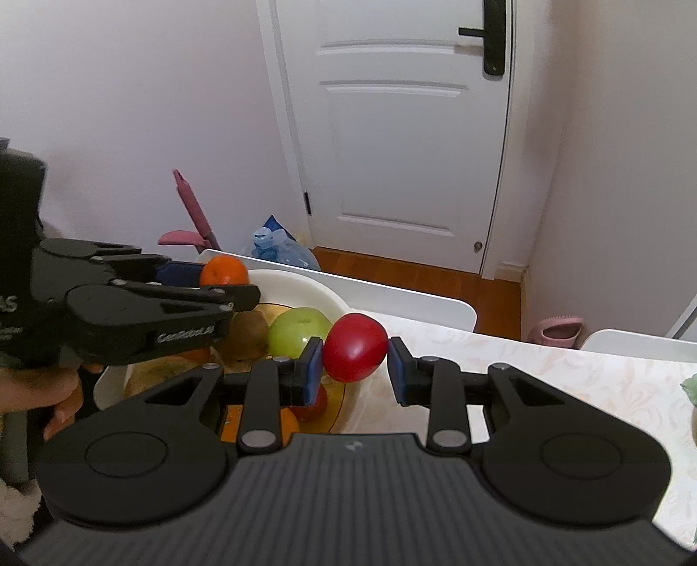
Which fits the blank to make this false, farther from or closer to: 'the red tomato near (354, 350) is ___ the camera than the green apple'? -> farther from
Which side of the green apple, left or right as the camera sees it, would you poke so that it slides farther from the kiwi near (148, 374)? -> left
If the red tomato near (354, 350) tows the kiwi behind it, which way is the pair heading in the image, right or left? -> right
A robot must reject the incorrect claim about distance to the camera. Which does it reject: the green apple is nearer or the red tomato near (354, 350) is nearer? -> the green apple is nearer
